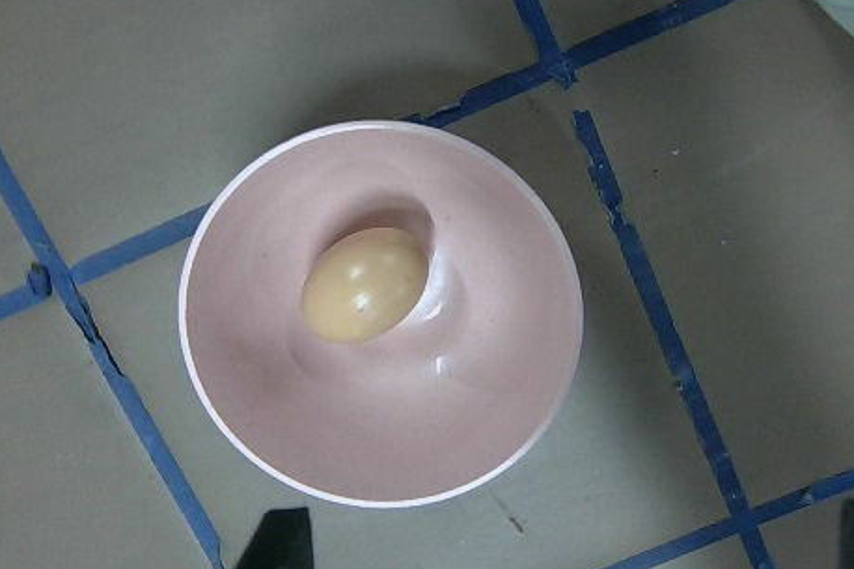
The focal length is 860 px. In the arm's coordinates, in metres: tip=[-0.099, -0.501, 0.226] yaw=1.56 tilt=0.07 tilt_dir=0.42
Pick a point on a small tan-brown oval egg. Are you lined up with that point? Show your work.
Small tan-brown oval egg: at (368, 280)
Going straight down, the gripper lands at: (522, 273)
Error right in the picture ≈ -0.063 m
Error up in the picture ≈ -0.001 m
Picture right, in the arm's axes = (cos(yaw), sin(yaw)) = (cos(1.56), sin(1.56)) = (0.011, 1.000)
Picture up, in the arm's axes = (-sin(yaw), cos(yaw)) = (-1.000, 0.011)
Move = error right × picture right + error up × picture up = -0.063 × (0.011, 1.000) + (-0.001) × (-1.000, 0.011) = (0.000, -0.063) m
Target = tip + move = (-0.099, -0.501) + (0.000, -0.063) = (-0.099, -0.564) m
Distance to move = √(0.000² + (-0.063)²) = 0.063 m
Lined up (within 0.02 m)? 0.063 ≥ 0.02, so no
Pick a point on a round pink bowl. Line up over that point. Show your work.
Round pink bowl: at (405, 418)
Going straight down, the gripper lands at: (522, 273)
Error right in the picture ≈ -0.052 m
Error up in the picture ≈ -0.068 m
Picture right, in the arm's axes = (cos(yaw), sin(yaw)) = (cos(1.56), sin(1.56)) = (0.011, 1.000)
Picture up, in the arm's axes = (-sin(yaw), cos(yaw)) = (-1.000, 0.011)
Move = error right × picture right + error up × picture up = -0.052 × (0.011, 1.000) + (-0.068) × (-1.000, 0.011) = (0.067, -0.053) m
Target = tip + move = (-0.099, -0.501) + (0.067, -0.053) = (-0.032, -0.554) m
Distance to move = √(0.067² + (-0.053)²) = 0.085 m
Already lined up (within 0.02 m)? 0.085 ≥ 0.02, so no
